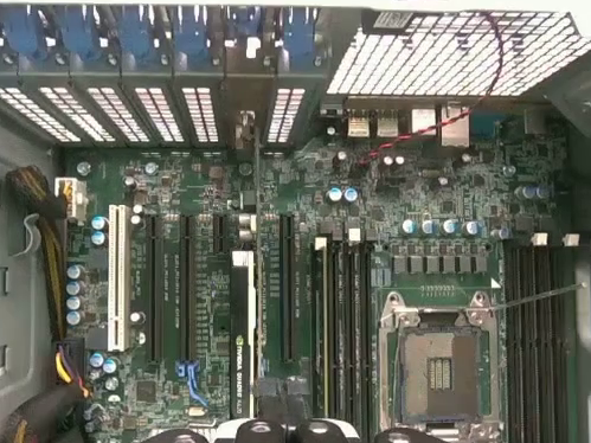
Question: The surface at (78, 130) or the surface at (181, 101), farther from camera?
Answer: surface at (78, 130)

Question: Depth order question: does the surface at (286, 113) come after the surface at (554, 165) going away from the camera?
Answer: no

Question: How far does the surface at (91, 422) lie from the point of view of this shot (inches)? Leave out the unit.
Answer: 10.4

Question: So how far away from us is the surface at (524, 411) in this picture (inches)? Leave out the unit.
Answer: 11.6

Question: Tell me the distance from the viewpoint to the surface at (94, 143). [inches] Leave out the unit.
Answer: 10.9

